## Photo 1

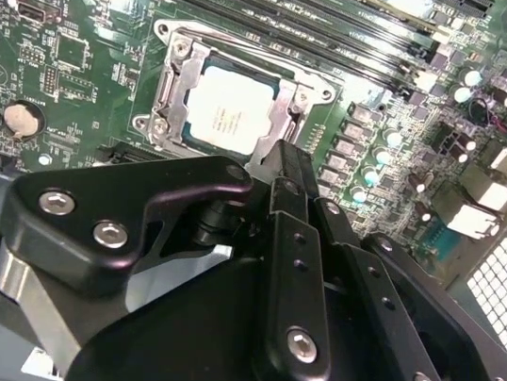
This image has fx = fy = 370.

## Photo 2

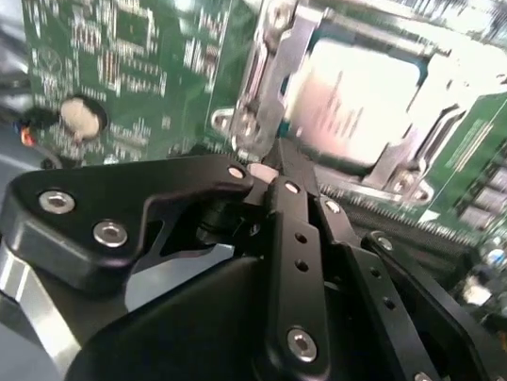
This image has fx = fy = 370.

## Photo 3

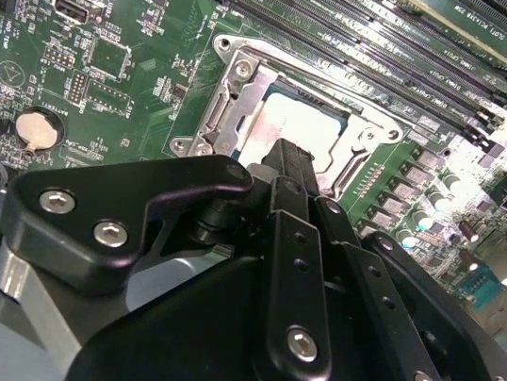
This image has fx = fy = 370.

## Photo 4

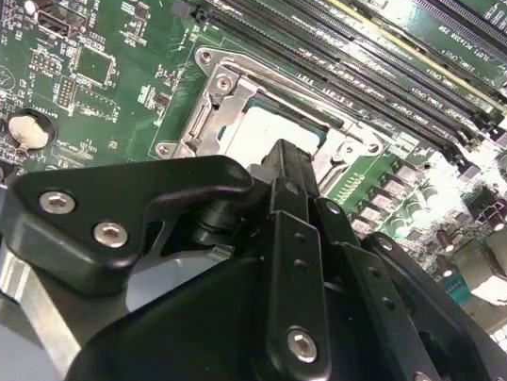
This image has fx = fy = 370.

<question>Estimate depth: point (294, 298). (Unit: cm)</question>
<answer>7.2 cm</answer>
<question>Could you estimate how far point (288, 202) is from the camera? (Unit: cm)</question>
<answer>11.3 cm</answer>
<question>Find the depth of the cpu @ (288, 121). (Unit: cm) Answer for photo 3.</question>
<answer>17.9 cm</answer>
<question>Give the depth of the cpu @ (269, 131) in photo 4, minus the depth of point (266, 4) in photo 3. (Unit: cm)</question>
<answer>2.5 cm</answer>
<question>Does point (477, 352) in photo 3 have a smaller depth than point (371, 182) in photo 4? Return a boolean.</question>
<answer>True</answer>
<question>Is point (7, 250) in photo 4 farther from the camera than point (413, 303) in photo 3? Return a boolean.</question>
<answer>False</answer>
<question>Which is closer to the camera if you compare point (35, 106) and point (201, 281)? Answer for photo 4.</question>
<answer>Point (201, 281)</answer>
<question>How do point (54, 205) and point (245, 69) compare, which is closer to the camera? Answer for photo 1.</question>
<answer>Point (54, 205)</answer>
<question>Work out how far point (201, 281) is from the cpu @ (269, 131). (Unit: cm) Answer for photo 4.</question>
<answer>11.8 cm</answer>
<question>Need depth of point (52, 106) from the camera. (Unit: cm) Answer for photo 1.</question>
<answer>22.3 cm</answer>
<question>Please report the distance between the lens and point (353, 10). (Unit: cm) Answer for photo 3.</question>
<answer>15.9 cm</answer>
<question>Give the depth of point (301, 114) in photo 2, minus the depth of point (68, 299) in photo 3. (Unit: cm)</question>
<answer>8.1 cm</answer>
